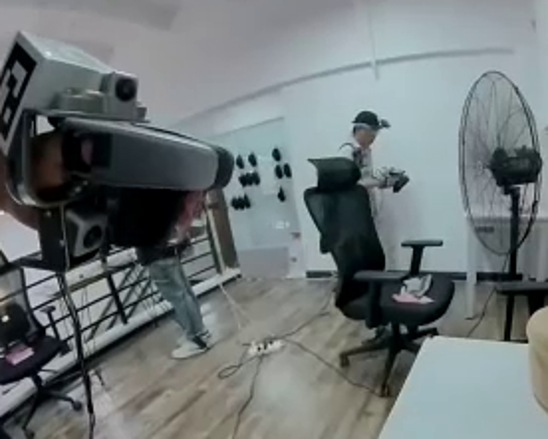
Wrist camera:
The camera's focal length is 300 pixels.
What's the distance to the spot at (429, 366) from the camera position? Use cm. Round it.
34 cm
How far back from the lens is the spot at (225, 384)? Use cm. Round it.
172 cm
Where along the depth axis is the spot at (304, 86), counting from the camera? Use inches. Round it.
130 in
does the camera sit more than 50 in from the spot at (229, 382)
yes
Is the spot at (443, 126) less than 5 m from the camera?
yes
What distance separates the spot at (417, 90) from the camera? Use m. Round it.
2.60 m
